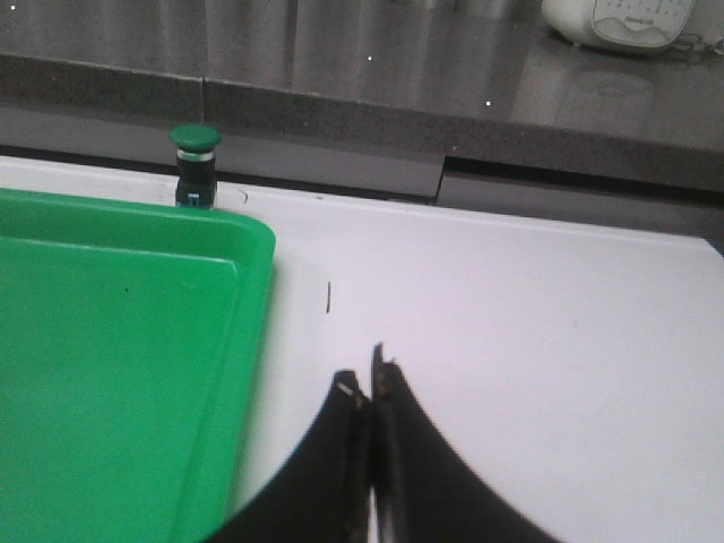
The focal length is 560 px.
Question: How far into the scene is pixel x=536, y=402, counting from the camera (inches)?
Answer: 13.6

Question: Work out how far pixel x=127, y=329 is from the camera's viewpoint. Report lengths in inches.
Answer: 13.4

Question: From the viewpoint of this shot, is pixel x=559, y=184 under 9 inches away? True or false?
Answer: false

Question: Which lies at the greater depth: pixel x=433, y=238 or pixel x=574, y=477?
Answer: pixel x=433, y=238

Question: how far away is pixel x=169, y=160 from the camera in this shot
Report lengths in inches.
Answer: 20.8

Question: what is distance between pixel x=433, y=238 and pixel x=536, y=402
Report lengths in inches.
Answer: 7.6

